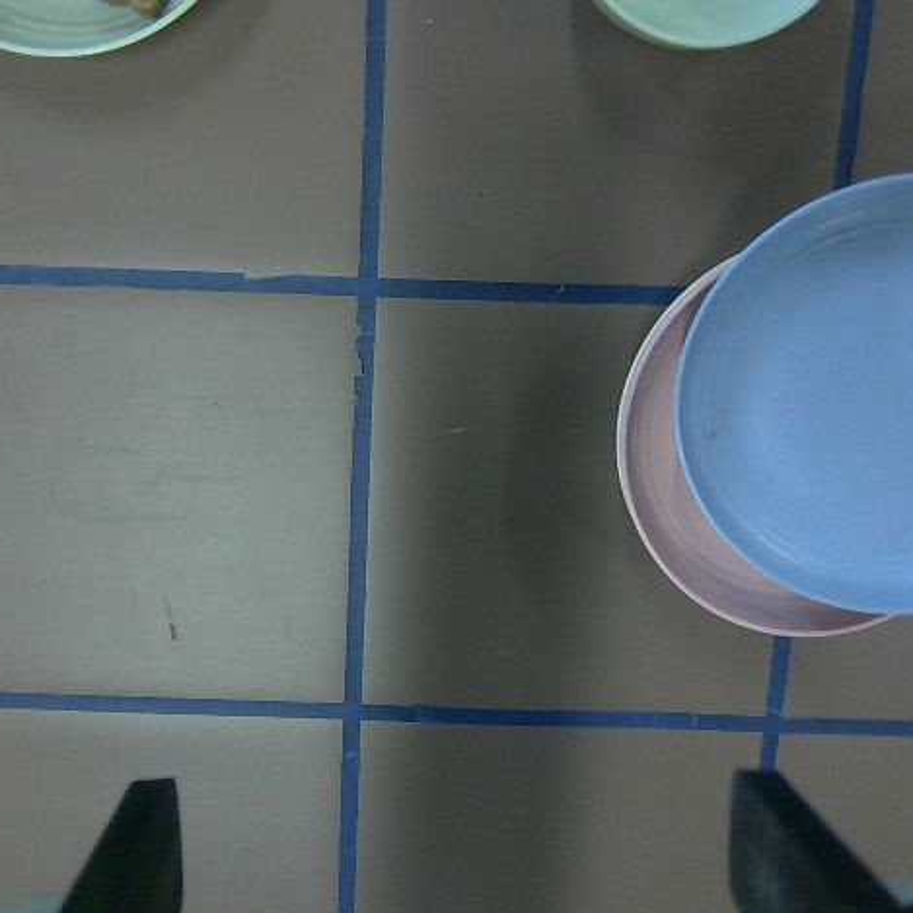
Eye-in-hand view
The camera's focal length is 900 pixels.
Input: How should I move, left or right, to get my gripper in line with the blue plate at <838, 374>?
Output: Right.
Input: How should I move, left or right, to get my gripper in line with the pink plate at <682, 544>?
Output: Right.
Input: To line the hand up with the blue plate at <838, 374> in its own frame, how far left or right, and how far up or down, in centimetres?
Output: Right by 23 centimetres, up by 7 centimetres.
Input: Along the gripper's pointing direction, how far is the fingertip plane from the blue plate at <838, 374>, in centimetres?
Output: ~31 centimetres.
